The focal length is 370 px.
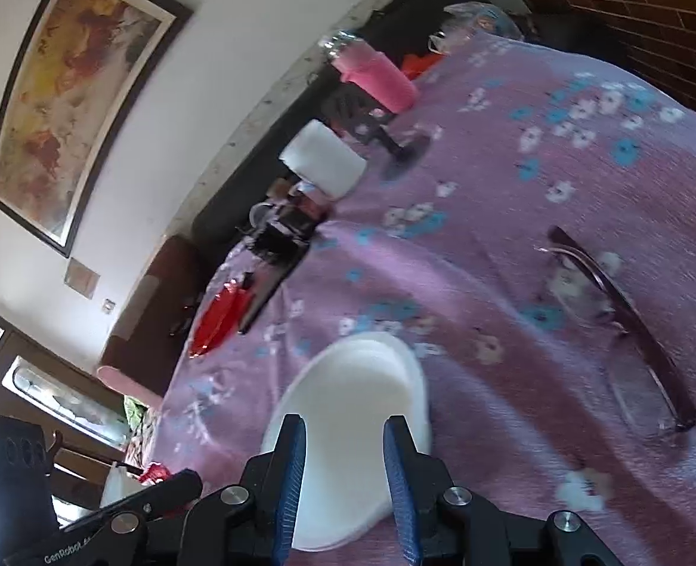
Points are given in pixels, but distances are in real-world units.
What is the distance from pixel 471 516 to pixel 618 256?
20.1 centimetres

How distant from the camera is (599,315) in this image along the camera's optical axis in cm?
17.8

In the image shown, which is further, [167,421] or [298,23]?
[298,23]

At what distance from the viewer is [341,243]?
1.585 ft

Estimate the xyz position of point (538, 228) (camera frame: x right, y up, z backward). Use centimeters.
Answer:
(14.5, 4.5, -25.2)

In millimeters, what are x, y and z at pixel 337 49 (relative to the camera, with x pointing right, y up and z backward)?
(-16, 430, -573)

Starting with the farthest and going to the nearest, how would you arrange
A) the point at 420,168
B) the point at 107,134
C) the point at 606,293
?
the point at 107,134 → the point at 420,168 → the point at 606,293

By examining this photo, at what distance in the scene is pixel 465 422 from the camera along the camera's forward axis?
0.651ft

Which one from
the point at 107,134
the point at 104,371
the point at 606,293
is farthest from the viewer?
the point at 107,134

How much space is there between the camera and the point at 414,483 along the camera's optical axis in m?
0.080

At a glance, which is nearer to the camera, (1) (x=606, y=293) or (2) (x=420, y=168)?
(1) (x=606, y=293)

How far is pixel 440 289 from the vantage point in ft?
0.926

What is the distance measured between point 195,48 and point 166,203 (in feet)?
3.356

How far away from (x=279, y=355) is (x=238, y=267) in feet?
1.549

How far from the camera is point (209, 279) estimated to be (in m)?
2.084

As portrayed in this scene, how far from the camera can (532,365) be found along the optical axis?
0.609 ft

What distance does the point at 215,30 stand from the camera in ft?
5.093

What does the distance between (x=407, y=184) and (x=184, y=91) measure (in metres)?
1.908

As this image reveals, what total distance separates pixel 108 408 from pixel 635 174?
4100 millimetres

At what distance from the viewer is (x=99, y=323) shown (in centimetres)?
274.7

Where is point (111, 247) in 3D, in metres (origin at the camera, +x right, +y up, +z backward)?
(-1.749, 0.318, -2.326)

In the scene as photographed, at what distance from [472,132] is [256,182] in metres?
1.569

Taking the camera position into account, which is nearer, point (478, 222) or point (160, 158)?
point (478, 222)
